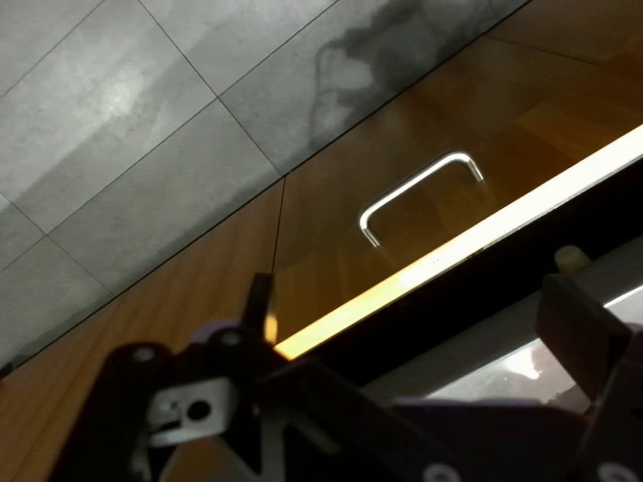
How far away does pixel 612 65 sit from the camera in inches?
15.30

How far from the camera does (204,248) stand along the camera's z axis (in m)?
1.101

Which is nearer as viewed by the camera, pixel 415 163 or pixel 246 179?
pixel 415 163

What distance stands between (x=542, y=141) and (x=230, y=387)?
13.13 inches

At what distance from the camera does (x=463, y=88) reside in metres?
0.837

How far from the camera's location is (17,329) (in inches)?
54.36

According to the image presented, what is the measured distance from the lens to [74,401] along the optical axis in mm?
858

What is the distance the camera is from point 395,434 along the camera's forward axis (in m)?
0.076

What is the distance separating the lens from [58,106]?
44.22 inches

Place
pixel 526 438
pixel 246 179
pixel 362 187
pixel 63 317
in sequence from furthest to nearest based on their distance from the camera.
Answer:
pixel 63 317
pixel 246 179
pixel 362 187
pixel 526 438

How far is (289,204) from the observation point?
969mm

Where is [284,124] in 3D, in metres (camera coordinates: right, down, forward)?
(-0.086, -0.272, 1.150)

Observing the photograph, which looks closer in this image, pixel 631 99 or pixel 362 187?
pixel 631 99

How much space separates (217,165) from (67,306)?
1.954 feet

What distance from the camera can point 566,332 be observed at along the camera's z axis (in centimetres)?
14.4

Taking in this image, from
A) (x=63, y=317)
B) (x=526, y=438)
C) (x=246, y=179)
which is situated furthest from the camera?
(x=63, y=317)

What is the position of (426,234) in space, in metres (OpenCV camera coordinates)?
(0.078, -0.005, 0.366)

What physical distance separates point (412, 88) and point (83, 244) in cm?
90.3

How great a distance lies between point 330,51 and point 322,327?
86.0cm

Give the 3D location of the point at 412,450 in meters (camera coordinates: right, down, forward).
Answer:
(0.013, 0.031, 0.073)

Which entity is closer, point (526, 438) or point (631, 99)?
point (526, 438)

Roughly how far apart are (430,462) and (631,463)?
0.095 feet

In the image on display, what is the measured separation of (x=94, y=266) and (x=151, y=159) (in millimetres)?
346
